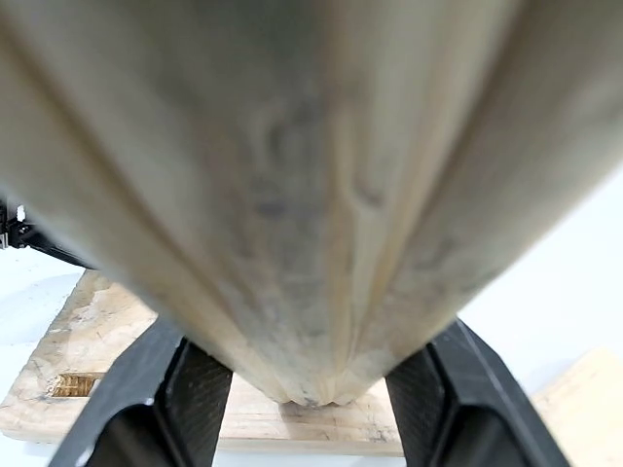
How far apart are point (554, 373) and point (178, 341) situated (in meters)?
0.159

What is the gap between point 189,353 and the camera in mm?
64

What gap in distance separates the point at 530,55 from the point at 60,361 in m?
0.250

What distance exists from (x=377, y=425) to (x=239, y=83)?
108mm

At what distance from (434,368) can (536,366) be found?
0.113 meters

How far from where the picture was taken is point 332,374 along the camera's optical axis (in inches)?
2.84

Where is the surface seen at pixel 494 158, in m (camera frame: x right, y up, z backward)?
(0.025, 0.012, -0.040)

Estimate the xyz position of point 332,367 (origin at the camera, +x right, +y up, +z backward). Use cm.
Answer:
(0.6, -2.7, -7.0)

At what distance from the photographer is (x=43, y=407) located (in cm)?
15.8

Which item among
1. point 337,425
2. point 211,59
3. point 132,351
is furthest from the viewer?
point 337,425

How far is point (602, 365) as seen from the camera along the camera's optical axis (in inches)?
5.00

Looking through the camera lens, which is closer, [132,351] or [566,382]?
[132,351]

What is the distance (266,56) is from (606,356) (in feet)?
0.590

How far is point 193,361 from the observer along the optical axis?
0.212 feet

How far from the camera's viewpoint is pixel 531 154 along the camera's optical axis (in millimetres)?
40

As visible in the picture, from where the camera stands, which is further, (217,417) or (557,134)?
(217,417)

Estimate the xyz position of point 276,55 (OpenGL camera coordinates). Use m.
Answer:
(-0.004, 0.024, -0.037)

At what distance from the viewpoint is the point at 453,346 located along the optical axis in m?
0.063

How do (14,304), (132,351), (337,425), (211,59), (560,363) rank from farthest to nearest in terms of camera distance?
(14,304)
(560,363)
(337,425)
(132,351)
(211,59)

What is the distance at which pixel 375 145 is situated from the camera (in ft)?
0.128

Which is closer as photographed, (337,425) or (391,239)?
(391,239)

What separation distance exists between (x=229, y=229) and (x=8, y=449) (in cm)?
23.2

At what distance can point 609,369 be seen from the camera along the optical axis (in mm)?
125
